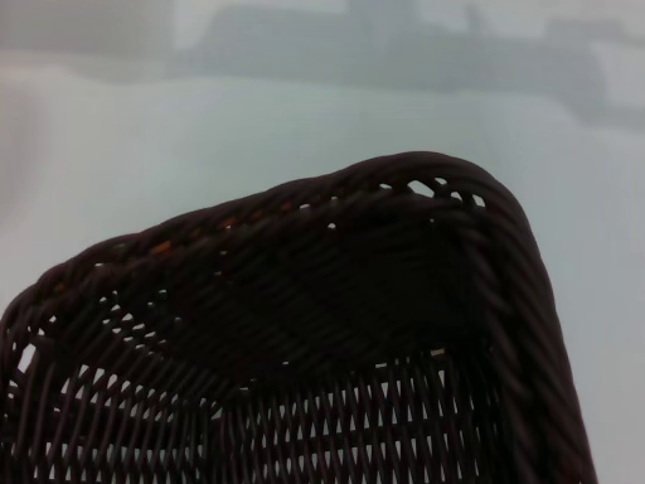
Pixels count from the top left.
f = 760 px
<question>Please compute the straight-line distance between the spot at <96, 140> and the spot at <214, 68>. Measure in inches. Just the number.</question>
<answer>3.3</answer>
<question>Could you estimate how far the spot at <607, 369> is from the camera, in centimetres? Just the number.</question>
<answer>40.1</answer>
